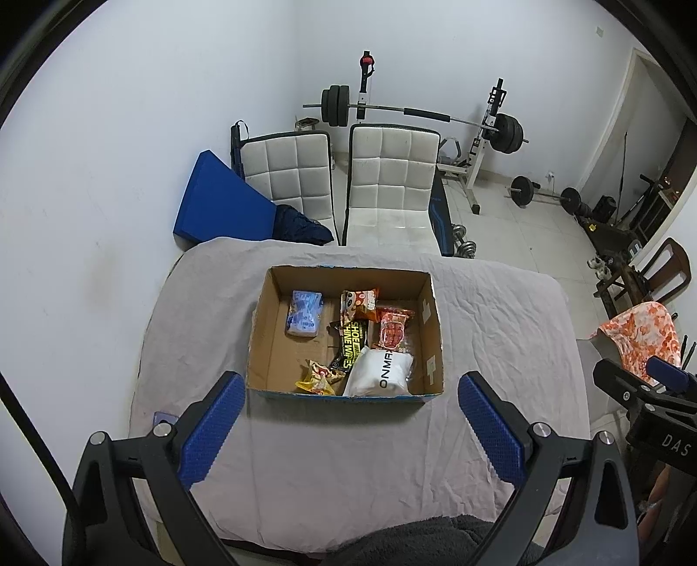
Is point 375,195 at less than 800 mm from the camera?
Nope
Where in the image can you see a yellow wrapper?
318,377
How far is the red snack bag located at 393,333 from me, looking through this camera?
519 mm
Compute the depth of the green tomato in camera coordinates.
I don't see any green tomato in this image.
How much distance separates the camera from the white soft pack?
429 mm
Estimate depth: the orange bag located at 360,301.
517 mm
